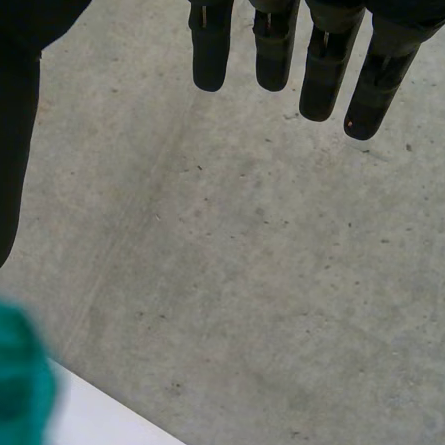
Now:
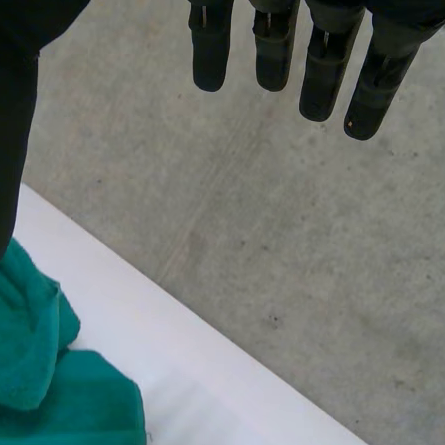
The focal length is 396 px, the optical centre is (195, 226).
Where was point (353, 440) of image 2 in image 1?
out of view
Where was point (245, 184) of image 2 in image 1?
[140, 256]
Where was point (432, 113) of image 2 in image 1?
[295, 187]
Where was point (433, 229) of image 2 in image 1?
[307, 288]
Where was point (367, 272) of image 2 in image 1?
[256, 332]
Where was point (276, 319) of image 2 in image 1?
[178, 386]
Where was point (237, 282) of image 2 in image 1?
[139, 352]
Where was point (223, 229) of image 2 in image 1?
[122, 301]
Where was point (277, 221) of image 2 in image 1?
[172, 290]
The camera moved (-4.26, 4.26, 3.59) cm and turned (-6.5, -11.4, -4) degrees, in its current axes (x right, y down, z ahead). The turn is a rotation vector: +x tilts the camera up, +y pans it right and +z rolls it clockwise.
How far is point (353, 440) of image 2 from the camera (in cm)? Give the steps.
In image 1: out of view, so can't triangulate
Estimated depth ≈ 58.4 cm
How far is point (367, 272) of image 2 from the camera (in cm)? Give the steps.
In image 1: (256, 332)
Lens distortion: small
With the camera's turn undone = (256, 332) rotated by (6.5, 11.4, 4) degrees = (331, 296)
Parallax in x = 331 − 367 = -36 px
Pixels from centre = 331 − 195 = 136 px
Depth = (focal length × move right − pixels from centre × move ahead) ÷ parallax = (396 × (-4.26) − 136 × 3.59) ÷ (-36) = (-1686.96 − 488.24) ÷ (-36) = -2175.2 ÷ (-36) = 60.4 cm
